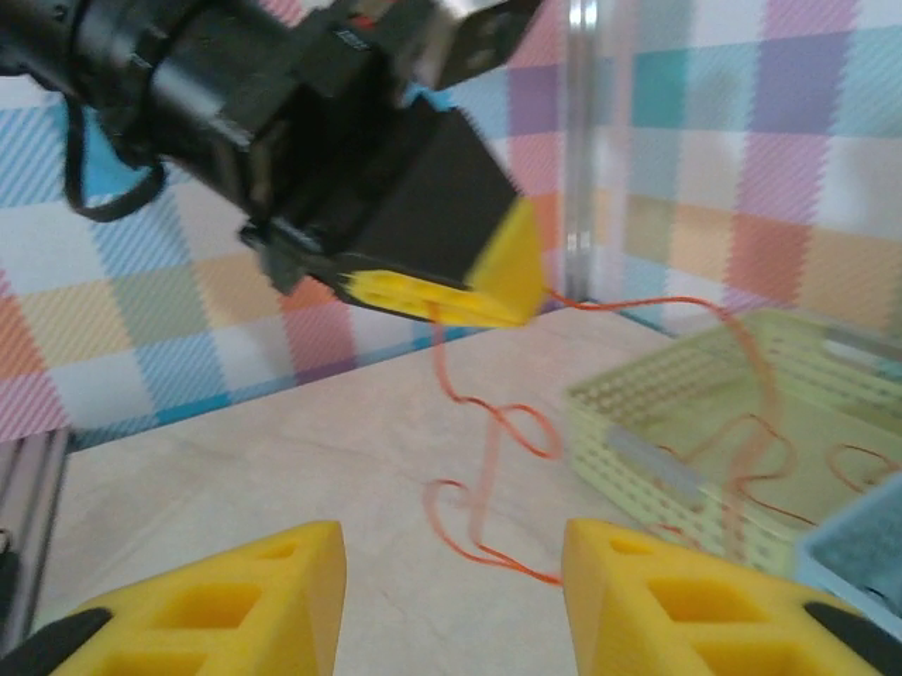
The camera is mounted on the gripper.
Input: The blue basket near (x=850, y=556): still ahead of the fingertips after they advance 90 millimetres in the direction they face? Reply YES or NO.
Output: YES
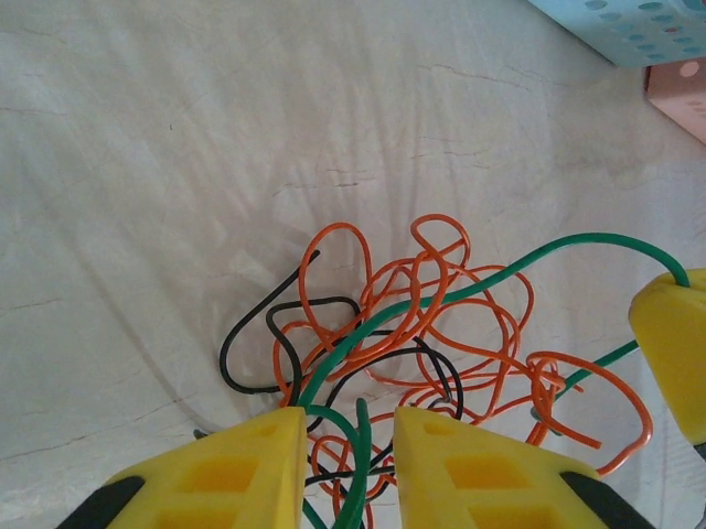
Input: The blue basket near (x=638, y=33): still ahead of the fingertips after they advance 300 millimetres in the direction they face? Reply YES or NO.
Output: NO
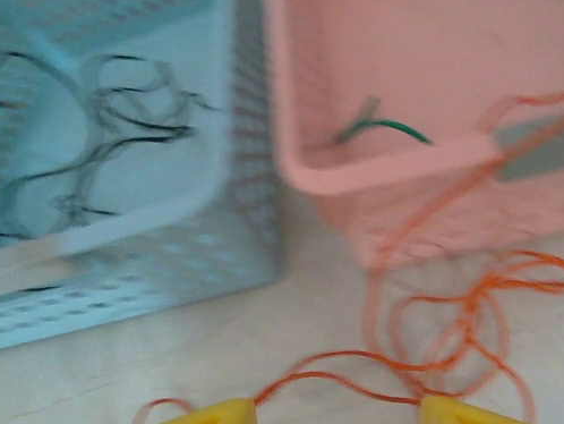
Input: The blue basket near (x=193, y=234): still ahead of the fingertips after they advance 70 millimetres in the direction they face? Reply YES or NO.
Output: YES
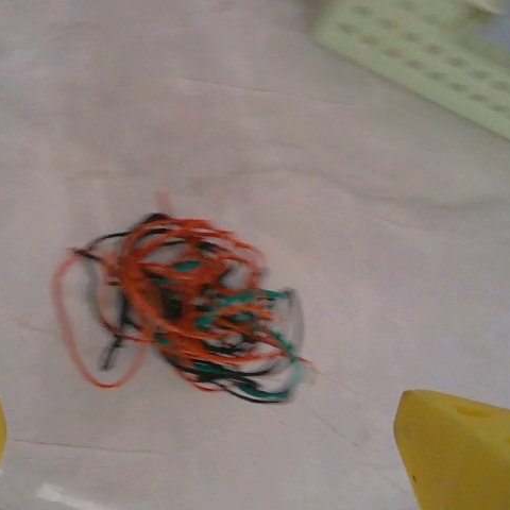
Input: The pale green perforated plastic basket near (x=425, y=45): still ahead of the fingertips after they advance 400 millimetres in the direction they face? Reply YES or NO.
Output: NO
